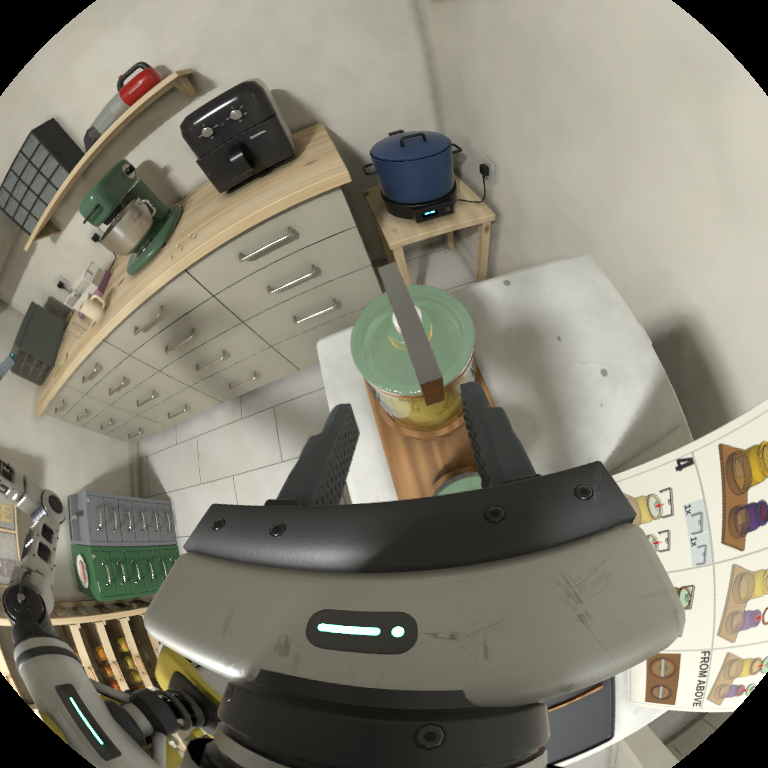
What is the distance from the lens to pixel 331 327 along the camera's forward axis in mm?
1133

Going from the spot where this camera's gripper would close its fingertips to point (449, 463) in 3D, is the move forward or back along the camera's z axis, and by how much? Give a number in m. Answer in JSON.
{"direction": "forward", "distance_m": 0.176}

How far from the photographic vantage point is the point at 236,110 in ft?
1.412

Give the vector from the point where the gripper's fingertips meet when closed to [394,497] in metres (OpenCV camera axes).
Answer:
(0.001, 0.127, 0.188)

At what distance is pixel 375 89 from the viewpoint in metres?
0.700

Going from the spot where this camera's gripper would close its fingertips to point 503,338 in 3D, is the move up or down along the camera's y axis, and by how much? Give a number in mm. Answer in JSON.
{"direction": "up", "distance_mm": 77}

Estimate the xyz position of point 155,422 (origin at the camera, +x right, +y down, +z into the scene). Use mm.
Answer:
(-1380, 233, 1356)

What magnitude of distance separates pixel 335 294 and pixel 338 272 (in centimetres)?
10.4

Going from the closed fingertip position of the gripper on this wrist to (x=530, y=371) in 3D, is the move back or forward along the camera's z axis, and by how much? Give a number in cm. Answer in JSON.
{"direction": "forward", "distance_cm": 20.2}

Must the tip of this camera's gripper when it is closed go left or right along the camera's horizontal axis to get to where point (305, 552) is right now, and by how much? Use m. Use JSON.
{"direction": "left", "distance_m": 0.029}

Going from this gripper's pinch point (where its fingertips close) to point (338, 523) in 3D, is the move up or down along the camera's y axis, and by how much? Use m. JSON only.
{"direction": "down", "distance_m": 0.018}

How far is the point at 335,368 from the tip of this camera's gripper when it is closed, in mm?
285

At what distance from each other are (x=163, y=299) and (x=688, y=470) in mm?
1196

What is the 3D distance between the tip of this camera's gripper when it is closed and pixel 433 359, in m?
0.051

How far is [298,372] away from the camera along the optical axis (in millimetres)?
1455

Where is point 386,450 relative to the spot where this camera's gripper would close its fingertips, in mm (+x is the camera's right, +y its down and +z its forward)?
(-9, 68, 199)

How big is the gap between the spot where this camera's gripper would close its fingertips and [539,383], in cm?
27.4

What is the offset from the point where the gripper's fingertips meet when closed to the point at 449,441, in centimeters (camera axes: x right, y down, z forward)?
(6.6, 5.5, 18.5)

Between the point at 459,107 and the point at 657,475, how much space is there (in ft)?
3.952

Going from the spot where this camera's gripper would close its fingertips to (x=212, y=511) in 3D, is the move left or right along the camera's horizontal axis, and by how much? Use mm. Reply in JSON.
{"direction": "left", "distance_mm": 64}
